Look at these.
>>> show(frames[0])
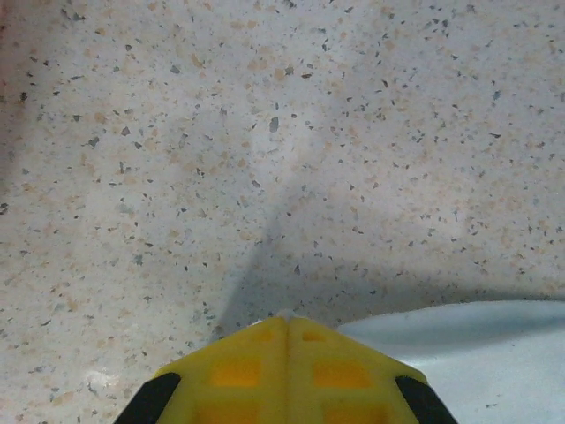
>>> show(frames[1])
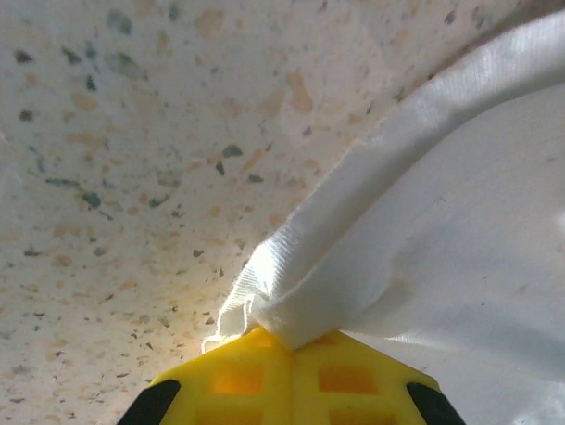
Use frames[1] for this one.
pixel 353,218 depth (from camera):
76 mm
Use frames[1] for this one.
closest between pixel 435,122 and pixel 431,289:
pixel 435,122
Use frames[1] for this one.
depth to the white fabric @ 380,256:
84 mm
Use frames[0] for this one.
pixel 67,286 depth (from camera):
121 mm
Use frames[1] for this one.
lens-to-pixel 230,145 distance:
61 mm
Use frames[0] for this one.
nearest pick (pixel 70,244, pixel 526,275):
pixel 70,244
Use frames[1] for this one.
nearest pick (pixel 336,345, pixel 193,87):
pixel 193,87
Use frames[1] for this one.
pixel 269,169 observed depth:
66 mm
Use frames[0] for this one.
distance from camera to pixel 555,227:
160 mm
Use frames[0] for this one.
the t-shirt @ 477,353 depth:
159 mm
